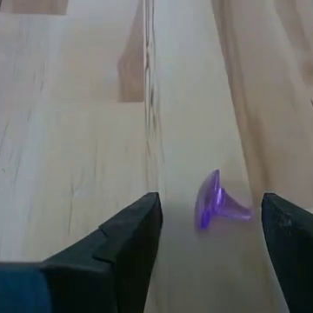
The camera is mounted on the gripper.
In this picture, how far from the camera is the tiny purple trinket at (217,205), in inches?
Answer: ~4 inches
